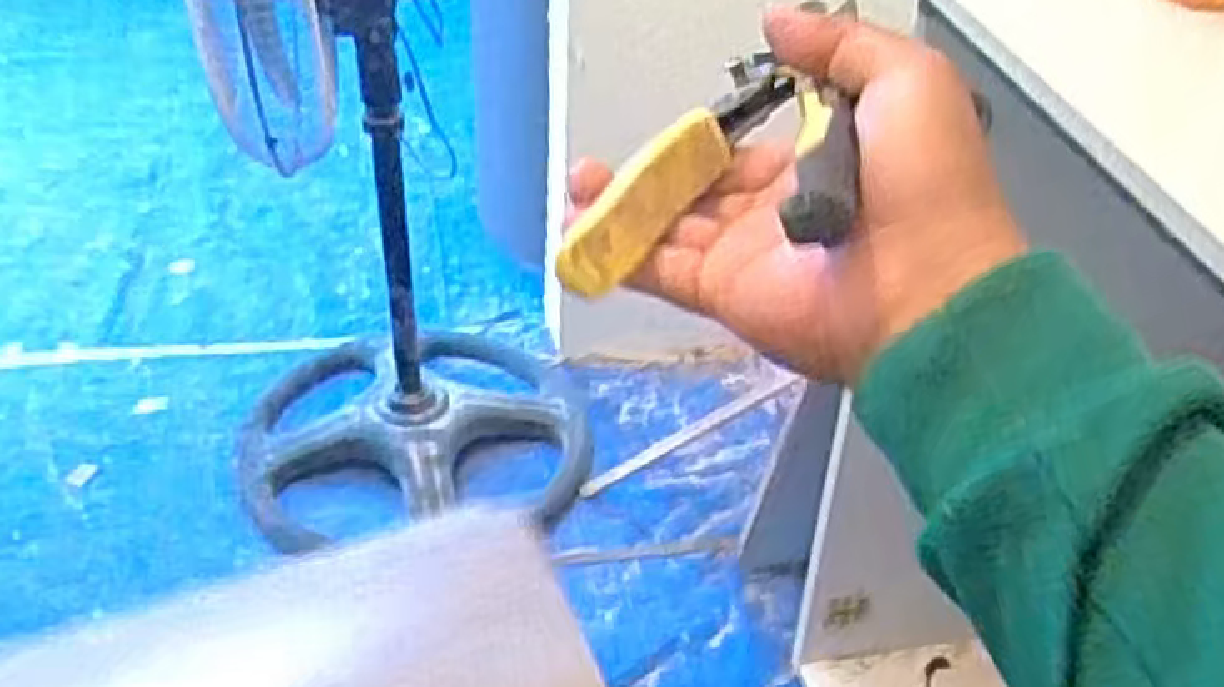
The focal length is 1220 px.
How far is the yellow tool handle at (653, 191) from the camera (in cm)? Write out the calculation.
Endpoints: (717, 120), (564, 289)
Physical size ≈ 7.6 cm
Size in pixels = √((717 − 564)² + (289 − 120)²) = 228 px
Depth = focal length × physical size / size in pixels = 1220 × 7.6 / 228 = 40.7 cm
